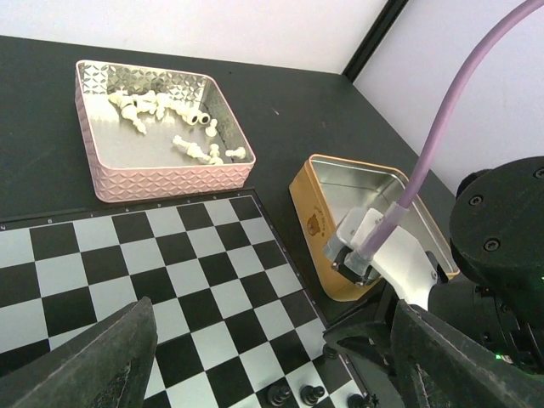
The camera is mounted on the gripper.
The distance between the lens and the pink tin near (170,183) is 0.350 m.
The estimated depth of the surface at (450,297) from the camera is 0.209 m.
Of the surface at (97,359) and the surface at (532,196), the lower depth value goes to the surface at (97,359).
